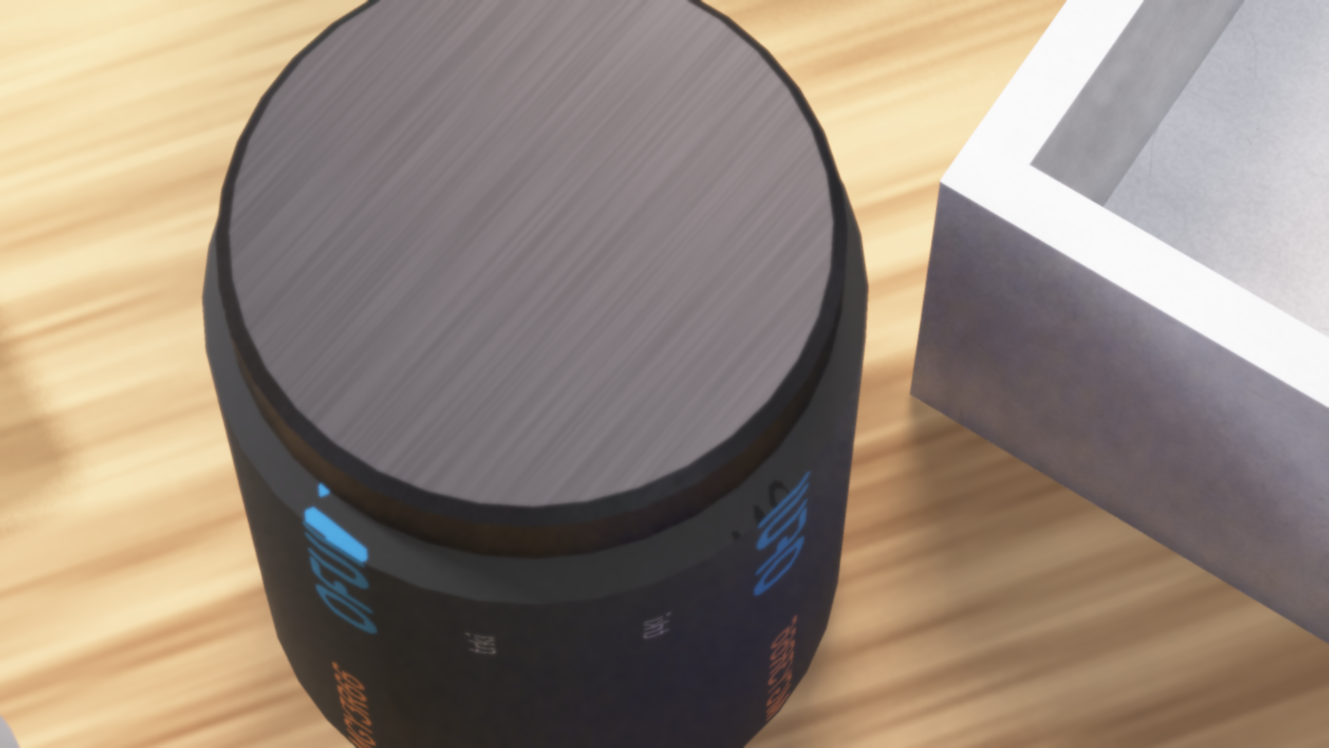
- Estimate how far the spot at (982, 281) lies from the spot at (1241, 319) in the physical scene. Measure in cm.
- 4.4 cm
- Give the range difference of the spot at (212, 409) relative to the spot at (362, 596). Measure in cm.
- 10.0 cm
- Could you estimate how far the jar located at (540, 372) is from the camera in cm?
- 51.5 cm
